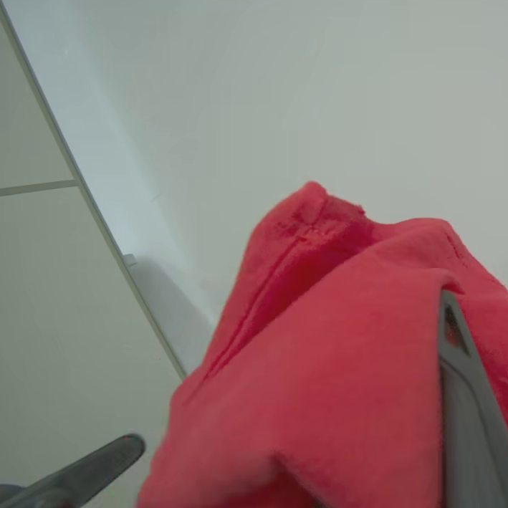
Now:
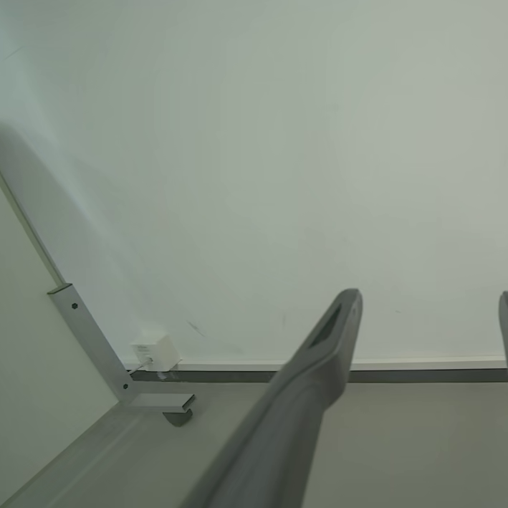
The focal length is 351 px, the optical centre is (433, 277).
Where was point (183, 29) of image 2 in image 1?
[302, 165]
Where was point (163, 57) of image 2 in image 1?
[288, 192]
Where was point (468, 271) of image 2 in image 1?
out of view
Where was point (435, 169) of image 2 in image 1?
out of view
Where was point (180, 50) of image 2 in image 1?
[302, 183]
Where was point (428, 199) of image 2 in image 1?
out of view
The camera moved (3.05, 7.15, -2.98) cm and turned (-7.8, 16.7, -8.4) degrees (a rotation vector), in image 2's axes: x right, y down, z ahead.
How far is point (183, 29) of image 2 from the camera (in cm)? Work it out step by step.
Match in image 1: (302, 165)
Lens distortion: too large to triangulate
Estimated depth ≈ 56.4 cm
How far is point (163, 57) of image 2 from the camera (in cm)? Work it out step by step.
Match in image 1: (288, 192)
Lens distortion: too large to triangulate
Estimated depth ≈ 59.1 cm
